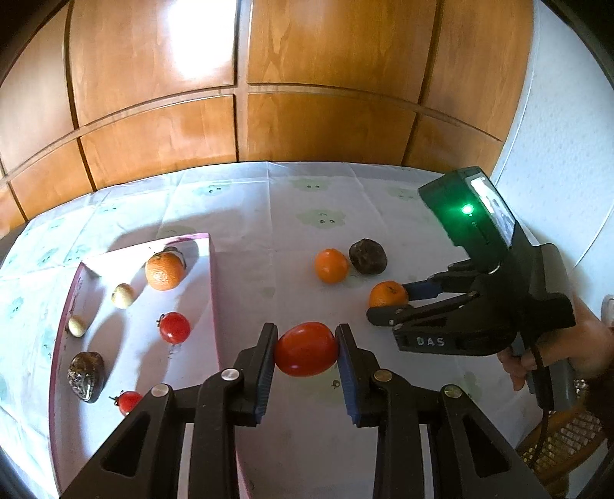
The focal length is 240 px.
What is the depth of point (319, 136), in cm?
43.4
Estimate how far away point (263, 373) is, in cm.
7.8
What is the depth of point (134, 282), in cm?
21.8
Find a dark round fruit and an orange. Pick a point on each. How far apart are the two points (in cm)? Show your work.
Dark round fruit: at (367, 255), depth ≈ 25.9 cm
Orange: at (331, 265), depth ≈ 23.9 cm
Gap across the image ≈ 4.5 cm
Depth gap = 25.9 − 23.9 = 2.0 cm
Distance = √(gap across the image² + depth gap²) = √(4.5² + 2.0²) = 4.9 cm
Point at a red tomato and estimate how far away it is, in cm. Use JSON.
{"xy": [306, 351], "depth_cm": 9.9}
